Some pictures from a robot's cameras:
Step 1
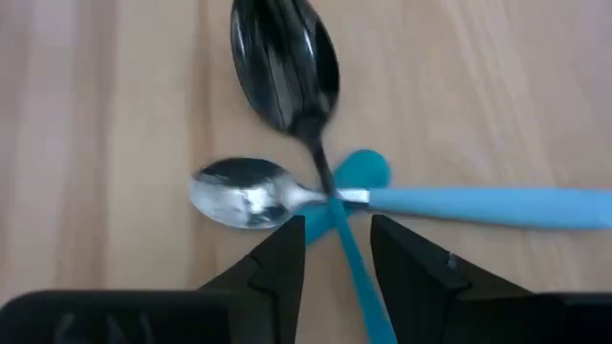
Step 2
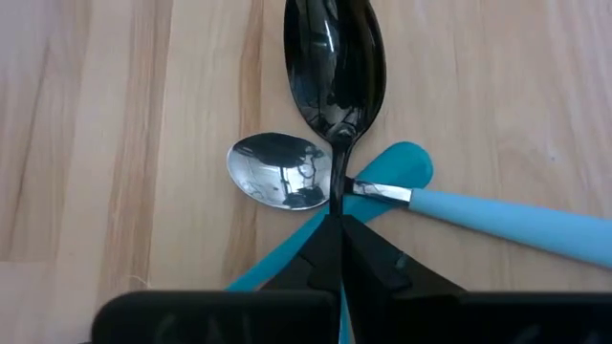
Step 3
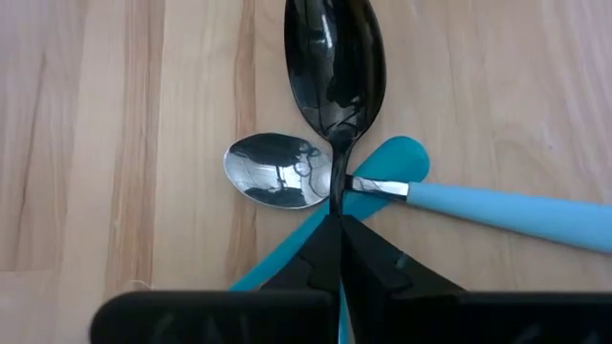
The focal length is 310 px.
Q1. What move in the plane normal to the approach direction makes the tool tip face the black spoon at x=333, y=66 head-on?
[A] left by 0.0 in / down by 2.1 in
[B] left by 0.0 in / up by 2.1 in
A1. B

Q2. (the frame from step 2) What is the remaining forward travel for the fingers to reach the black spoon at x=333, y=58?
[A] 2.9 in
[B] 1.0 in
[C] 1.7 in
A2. B

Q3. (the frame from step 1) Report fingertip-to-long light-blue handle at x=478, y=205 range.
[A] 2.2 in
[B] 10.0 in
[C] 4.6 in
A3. A

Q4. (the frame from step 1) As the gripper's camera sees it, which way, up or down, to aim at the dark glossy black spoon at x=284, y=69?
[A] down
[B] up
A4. B

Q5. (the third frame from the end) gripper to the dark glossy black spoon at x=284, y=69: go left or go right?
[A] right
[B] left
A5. B

